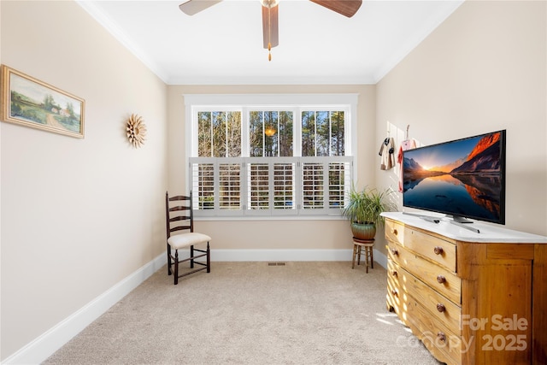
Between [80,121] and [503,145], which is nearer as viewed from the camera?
[503,145]

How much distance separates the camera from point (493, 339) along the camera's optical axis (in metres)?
1.28

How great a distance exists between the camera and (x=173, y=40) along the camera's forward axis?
8.45 ft

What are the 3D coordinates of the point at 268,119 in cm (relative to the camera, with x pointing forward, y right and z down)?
(367, -7, -100)

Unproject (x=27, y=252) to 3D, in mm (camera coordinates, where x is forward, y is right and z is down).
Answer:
(1539, -1625, 463)

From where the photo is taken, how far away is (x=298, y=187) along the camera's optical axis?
3.55 m

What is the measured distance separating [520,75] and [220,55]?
9.06 feet

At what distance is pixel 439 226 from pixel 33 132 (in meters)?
2.83

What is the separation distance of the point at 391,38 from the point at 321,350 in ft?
10.1

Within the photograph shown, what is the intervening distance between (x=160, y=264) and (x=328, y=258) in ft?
8.03

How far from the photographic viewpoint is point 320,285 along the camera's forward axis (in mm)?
2727

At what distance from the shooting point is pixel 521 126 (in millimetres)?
1492

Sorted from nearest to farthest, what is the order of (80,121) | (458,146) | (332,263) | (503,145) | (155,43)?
1. (503,145)
2. (458,146)
3. (80,121)
4. (155,43)
5. (332,263)

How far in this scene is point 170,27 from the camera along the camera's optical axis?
92.4 inches

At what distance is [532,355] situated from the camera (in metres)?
1.29

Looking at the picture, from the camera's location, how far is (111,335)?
1.87m

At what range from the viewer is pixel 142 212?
2.88 m

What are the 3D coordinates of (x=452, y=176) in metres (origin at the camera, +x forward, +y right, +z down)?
(1.63, 1.26, -0.04)

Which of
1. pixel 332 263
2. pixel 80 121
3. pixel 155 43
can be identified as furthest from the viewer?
pixel 332 263

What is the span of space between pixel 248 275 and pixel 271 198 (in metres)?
1.13

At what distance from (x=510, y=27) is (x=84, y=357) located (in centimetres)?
369

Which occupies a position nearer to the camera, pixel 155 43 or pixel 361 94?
pixel 155 43
